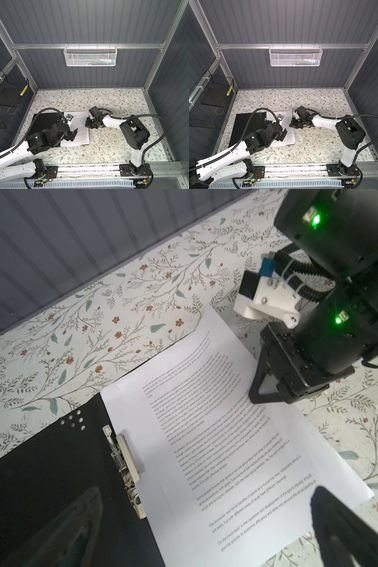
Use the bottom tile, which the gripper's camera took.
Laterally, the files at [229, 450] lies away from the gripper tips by 36 mm right.
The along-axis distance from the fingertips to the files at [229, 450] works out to 155 mm.
